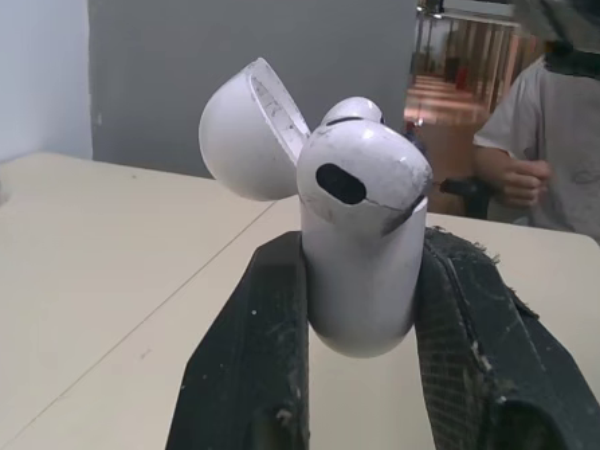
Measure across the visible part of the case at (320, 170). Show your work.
True size ≈ 4.7 cm
Opposite edges: (249, 63), (411, 307)
Apparent size = √((411 − 249)² + (307 − 63)²) = 293 px
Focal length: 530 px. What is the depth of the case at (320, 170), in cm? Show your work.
Distance = focal length × true size ÷ apparent size = 530 × 4.7 ÷ 293 = 8.5 cm
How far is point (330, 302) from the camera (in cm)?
8.2
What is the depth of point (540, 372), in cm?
6.1
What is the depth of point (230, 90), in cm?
8.7
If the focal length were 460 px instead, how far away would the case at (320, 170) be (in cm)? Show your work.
Distance = focal length × true size ÷ apparent size = 460 × 4.7 ÷ 293 = 7.4 cm
